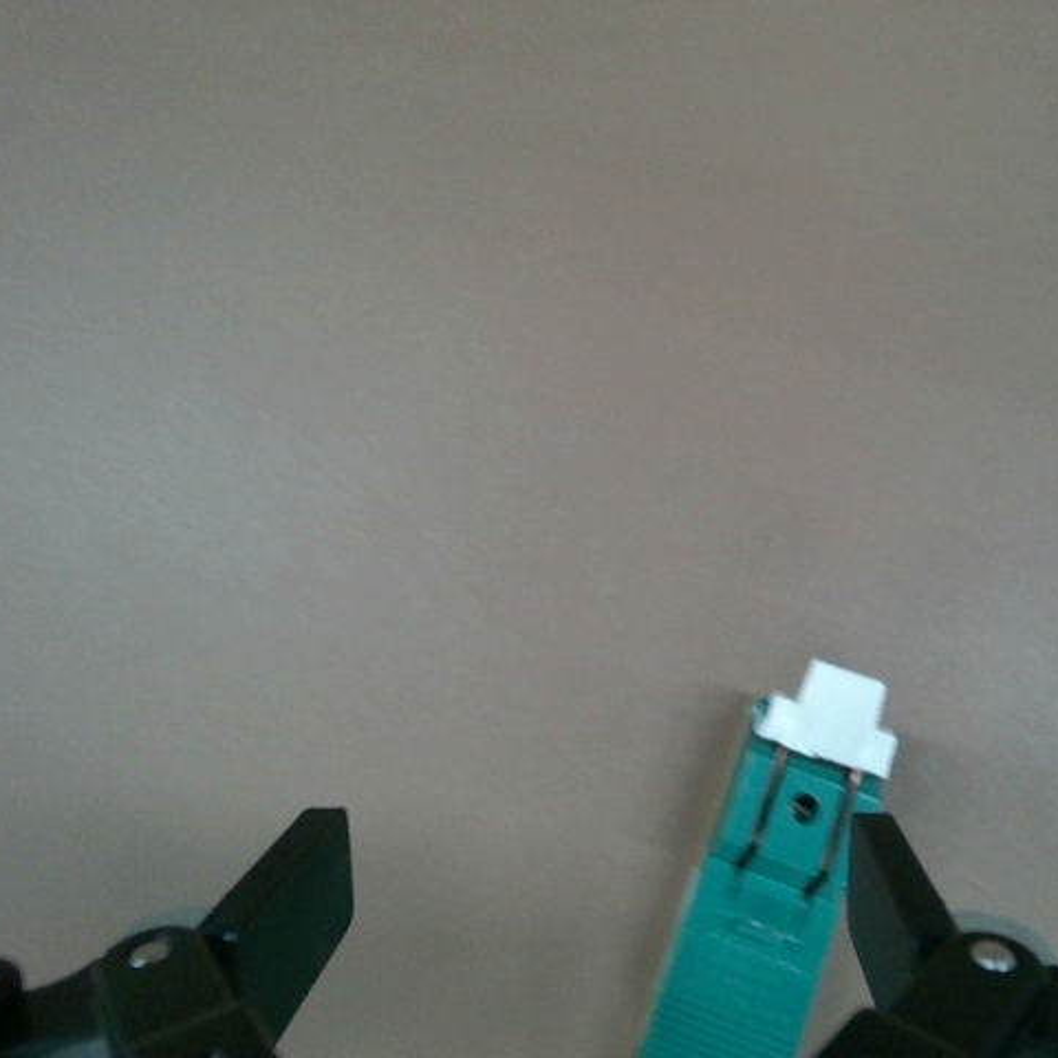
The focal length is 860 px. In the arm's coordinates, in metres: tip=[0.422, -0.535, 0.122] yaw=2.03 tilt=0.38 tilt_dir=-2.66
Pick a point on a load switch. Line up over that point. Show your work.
Load switch: at (790, 915)
Where the gripper would land: (628, 833)
Offset right in the picture ≈ 0.050 m
Offset up in the picture ≈ -0.023 m
Picture right, in the arm's axes = (cos(yaw), sin(yaw)) = (cos(2.03), sin(2.03)) = (-0.443, 0.896)
Picture up, in the arm's axes = (-sin(yaw), cos(yaw)) = (-0.896, -0.443)
Move = offset right × picture right + offset up × picture up = 0.050 × (-0.443, 0.896) + (-0.023) × (-0.896, -0.443) = (-0.002, 0.055) m
Target = tip + move = (0.422, -0.535) + (-0.002, 0.055) = (0.420, -0.480) m
Distance to move = √((-0.002)² + 0.055²) = 0.055 m
Lined up already (within 0.02 m)? 0.055 ≥ 0.02, so no
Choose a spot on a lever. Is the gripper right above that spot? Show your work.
Lever: at (845, 715)
Where the gripper would land: (628, 833)
Offset right in the picture ≈ 0.066 m
Offset up in the picture ≈ 0.033 m
Picture right, in the arm's axes = (cos(yaw), sin(yaw)) = (cos(2.03), sin(2.03)) = (-0.443, 0.896)
Picture up, in the arm's axes = (-sin(yaw), cos(yaw)) = (-0.896, -0.443)
Move = offset right × picture right + offset up × picture up = 0.066 × (-0.443, 0.896) + 0.033 × (-0.896, -0.443) = (-0.059, 0.045) m
Target = tip + move = (0.422, -0.535) + (-0.059, 0.045) = (0.363, -0.490) m
Distance to move = √((-0.059)² + 0.045²) = 0.074 m
Lined up (within 0.02 m)? 0.074 ≥ 0.02, so no
